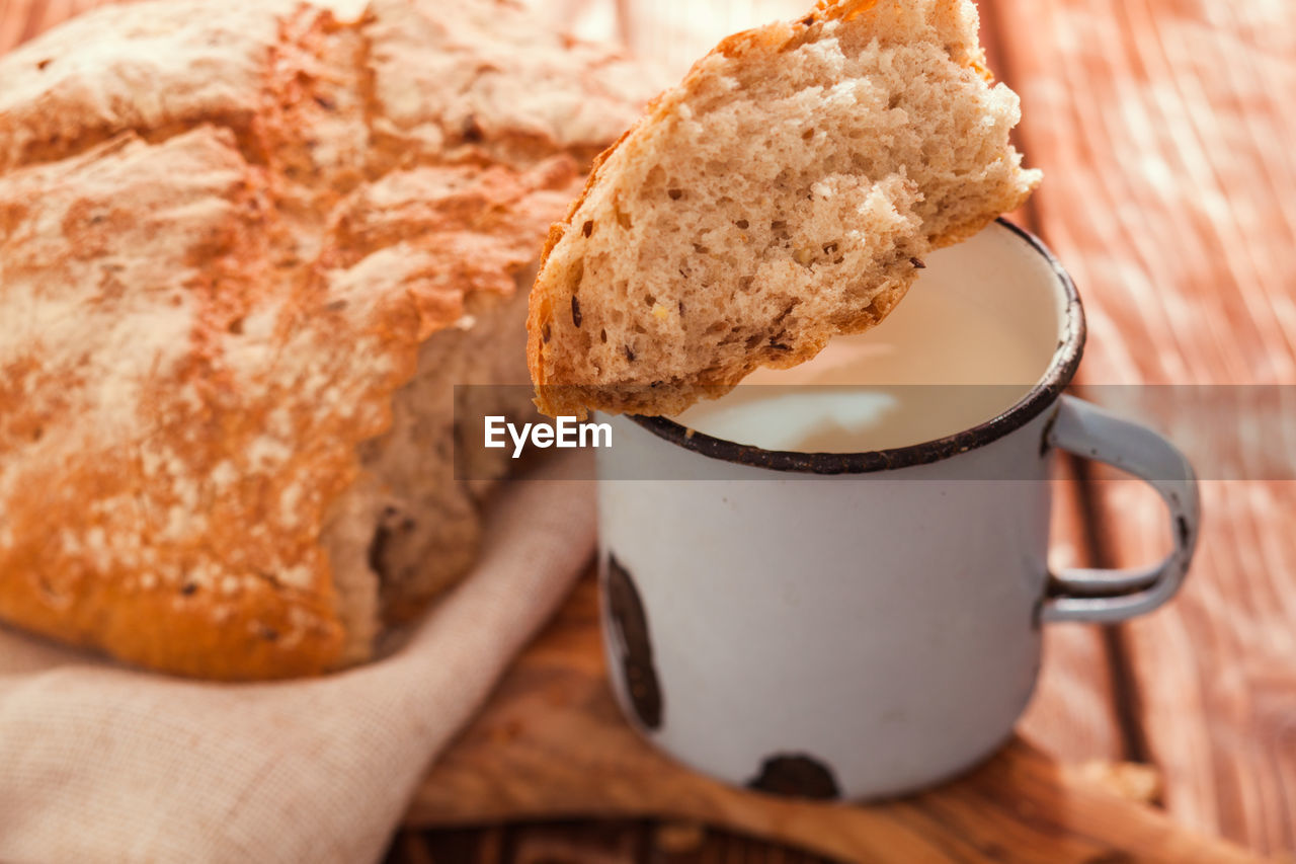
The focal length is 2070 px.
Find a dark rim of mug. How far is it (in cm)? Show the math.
Location: (926, 448)
Endpoints: (658, 436), (1082, 350)
Span in pixels = √((1082 - 658)² + (436 - 350)²) = 433 px
True span ≈ 6.7 cm
Depth = focal length × true span / span in pixels = 2070 × 6.7 / 433 = 32.0 cm
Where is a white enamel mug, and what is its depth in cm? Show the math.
Location: (867, 575)
Endpoints: (619, 699), (1147, 429)
Span in pixels = √((1147 - 619)² + (699 - 429)²) = 593 px
True span ≈ 10.2 cm
Depth = focal length × true span / span in pixels = 2070 × 10.2 / 593 = 35.6 cm
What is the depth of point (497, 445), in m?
0.425
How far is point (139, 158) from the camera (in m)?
0.413
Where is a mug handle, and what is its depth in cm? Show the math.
Location: (1160, 476)
Endpoints: (1124, 419), (1124, 619)
Span in pixels = 619 - 419 = 200 px
True span ≈ 3.5 cm
Depth = focal length × true span / span in pixels = 2070 × 3.5 / 200 = 36.2 cm
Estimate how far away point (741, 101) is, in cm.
30.3
